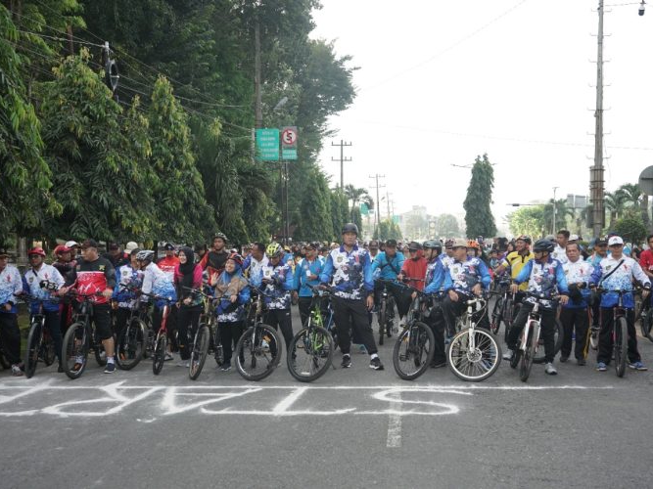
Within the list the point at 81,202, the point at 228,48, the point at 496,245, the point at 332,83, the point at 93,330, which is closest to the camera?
the point at 93,330

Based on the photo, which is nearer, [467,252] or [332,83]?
[467,252]

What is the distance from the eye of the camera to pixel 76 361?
9.48 metres

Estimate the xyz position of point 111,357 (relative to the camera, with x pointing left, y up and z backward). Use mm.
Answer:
(3063, -1608, -9883)

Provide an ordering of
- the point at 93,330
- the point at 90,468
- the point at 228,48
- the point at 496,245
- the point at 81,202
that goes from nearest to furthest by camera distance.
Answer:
the point at 90,468
the point at 93,330
the point at 81,202
the point at 496,245
the point at 228,48

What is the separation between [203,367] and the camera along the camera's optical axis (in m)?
10.1

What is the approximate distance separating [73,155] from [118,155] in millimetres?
879

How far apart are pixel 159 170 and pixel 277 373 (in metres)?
11.6

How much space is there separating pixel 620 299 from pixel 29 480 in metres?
7.57

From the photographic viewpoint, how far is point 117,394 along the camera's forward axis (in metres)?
8.22

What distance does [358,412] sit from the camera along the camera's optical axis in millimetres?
7009

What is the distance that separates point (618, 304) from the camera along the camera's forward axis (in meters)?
9.36

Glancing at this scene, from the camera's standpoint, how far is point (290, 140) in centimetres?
3326

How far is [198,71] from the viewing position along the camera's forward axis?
32517 mm

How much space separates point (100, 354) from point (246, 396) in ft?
13.0

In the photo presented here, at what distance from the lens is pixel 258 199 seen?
83.3 feet

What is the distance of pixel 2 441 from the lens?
242 inches

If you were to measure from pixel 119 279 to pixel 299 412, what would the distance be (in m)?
5.12

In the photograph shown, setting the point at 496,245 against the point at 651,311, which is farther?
the point at 496,245

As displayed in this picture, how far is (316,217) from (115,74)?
39.2 meters

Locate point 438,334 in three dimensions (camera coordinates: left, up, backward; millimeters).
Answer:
(-1591, -1291, -9871)

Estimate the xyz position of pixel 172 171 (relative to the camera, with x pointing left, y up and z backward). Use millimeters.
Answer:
(4395, 2085, -19863)

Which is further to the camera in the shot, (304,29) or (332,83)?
(332,83)
